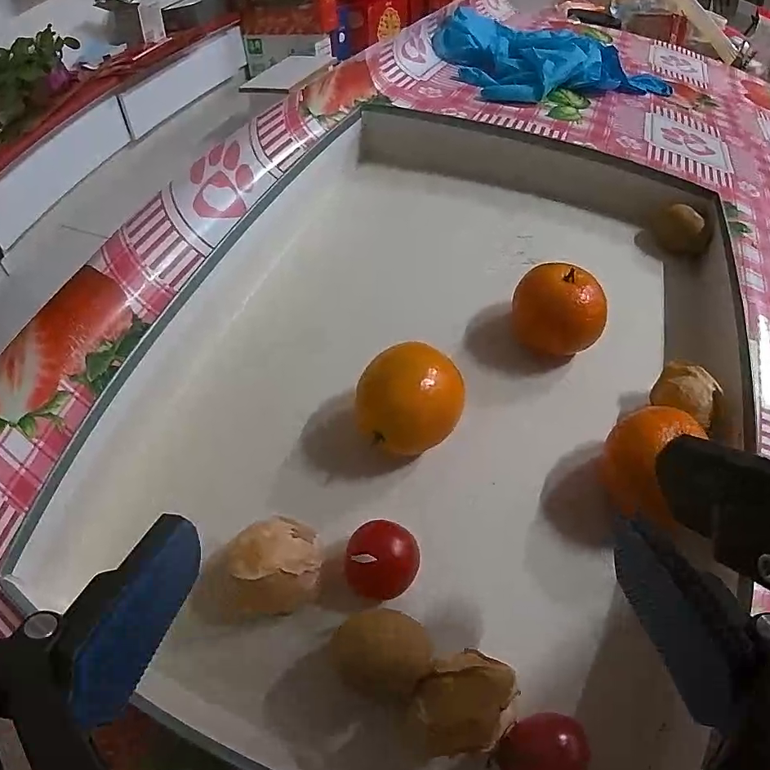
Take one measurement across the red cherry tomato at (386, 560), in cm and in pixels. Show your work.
Actual span: about 2.1 cm
Edge pixels: (344, 560), (419, 560)
Span in pixels = 419 - 344 = 75 px
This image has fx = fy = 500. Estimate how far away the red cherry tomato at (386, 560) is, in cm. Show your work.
Distance from the camera = focal length * actual span / span in pixels = 500 * 2.1 / 75 = 14.0 cm
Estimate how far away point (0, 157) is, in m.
0.922
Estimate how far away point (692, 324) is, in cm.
20.8
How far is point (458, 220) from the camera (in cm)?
24.7
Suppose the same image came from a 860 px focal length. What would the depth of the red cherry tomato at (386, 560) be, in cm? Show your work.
Distance from the camera = focal length * actual span / span in pixels = 860 * 2.1 / 75 = 24.1 cm
